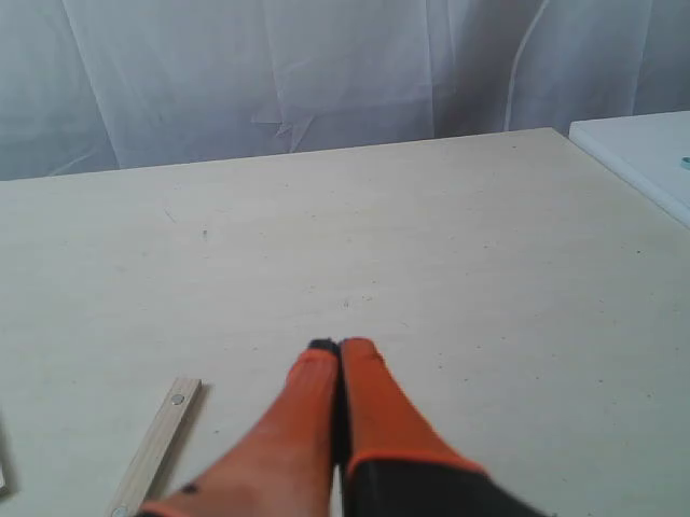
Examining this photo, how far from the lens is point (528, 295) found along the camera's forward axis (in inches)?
16.14

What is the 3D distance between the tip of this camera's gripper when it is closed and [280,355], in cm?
25.9

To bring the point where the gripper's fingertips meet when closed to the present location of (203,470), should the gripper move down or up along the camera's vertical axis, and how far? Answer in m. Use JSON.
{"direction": "down", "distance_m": 0.099}

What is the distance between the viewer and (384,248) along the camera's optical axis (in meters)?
0.478

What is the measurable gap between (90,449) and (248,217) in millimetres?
272

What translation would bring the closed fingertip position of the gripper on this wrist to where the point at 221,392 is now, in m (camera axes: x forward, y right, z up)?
(0.226, -0.078, -0.070)

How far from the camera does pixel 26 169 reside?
2.533 ft

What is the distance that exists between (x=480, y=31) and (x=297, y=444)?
73.6 cm

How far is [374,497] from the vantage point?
63mm

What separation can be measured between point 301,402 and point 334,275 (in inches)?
14.19

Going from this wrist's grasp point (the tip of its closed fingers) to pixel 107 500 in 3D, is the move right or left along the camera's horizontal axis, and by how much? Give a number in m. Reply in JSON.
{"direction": "left", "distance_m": 0.126}

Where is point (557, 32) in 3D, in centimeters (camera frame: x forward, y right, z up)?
(72.8, 29.2, 27.7)

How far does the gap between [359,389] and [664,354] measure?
0.335m

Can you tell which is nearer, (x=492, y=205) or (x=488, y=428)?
(x=488, y=428)

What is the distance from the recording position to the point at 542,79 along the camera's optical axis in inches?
30.02

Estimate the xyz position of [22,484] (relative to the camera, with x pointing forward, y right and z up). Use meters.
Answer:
(0.299, -0.179, -0.139)

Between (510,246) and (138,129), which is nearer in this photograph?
(510,246)

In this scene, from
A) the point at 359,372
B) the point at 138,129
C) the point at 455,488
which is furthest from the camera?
the point at 138,129

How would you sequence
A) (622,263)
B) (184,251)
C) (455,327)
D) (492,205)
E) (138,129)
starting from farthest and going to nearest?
(138,129), (492,205), (184,251), (622,263), (455,327)

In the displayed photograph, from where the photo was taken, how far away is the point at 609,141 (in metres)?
0.614

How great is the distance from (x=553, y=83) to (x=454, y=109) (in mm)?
144

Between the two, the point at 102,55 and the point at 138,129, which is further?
the point at 138,129

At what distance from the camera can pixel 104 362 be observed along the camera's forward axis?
37.6cm

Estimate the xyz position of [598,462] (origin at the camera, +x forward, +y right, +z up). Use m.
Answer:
(0.289, 0.138, -0.122)

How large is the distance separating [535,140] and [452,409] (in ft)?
1.459

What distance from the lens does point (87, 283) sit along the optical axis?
0.458 m

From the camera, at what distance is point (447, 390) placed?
13.24 inches
